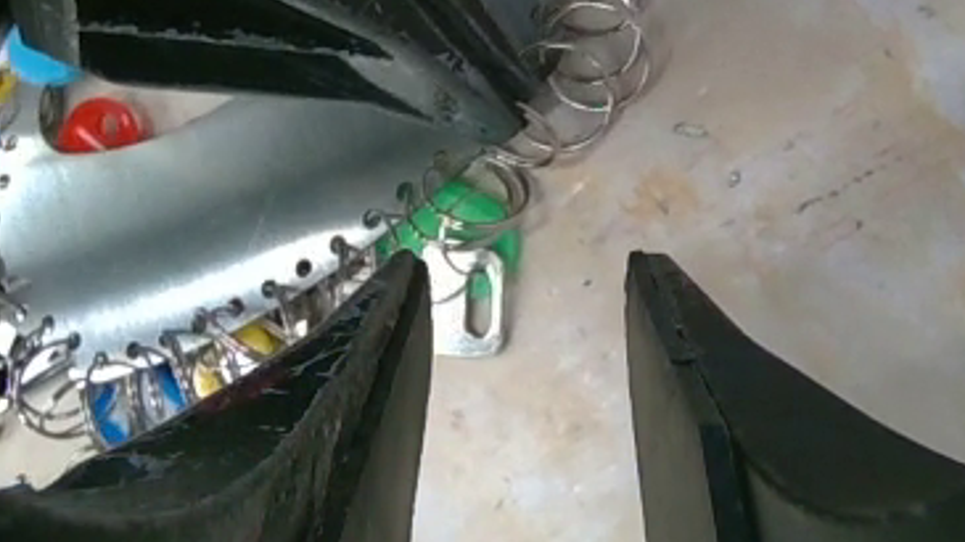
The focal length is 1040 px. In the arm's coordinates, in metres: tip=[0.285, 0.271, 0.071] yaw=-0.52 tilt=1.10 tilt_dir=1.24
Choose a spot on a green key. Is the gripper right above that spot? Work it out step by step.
Green key: at (469, 244)
Going straight down, the gripper lands at: (643, 291)
Error right in the image ≈ -0.038 m
Error up in the image ≈ 0.010 m
Image right, in the arm's axes = (cos(yaw), sin(yaw)) = (cos(-0.52), sin(-0.52)) = (0.868, -0.497)
Image up, in the arm's axes = (-sin(yaw), cos(yaw)) = (0.497, 0.868)
Move = error right × image right + error up × image up = -0.038 × (0.868, -0.497) + 0.010 × (0.497, 0.868) = (-0.028, 0.028) m
Target = tip + move = (0.285, 0.271) + (-0.028, 0.028) = (0.257, 0.299) m
Distance to move = √((-0.028)² + 0.028²) = 0.040 m
Lined up (within 0.02 m)? 0.040 ≥ 0.02, so no
